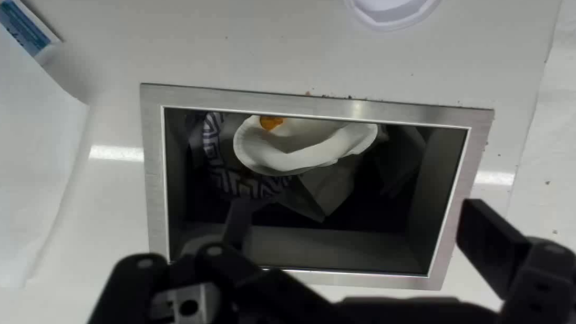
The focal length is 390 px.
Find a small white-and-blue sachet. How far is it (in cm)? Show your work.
Location: (22, 24)
Edge pixels: (10, 34), (32, 11)
Span in pixels = sqrt((32 - 10)^2 + (34 - 11)^2) = 32 px
True span: about 2.5 cm
Distance from the camera = focal length * true span / span in pixels = 390 * 2.5 / 32 = 30.5 cm
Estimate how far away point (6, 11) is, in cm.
28.0
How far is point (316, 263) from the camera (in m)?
0.386
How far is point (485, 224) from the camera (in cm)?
13.9
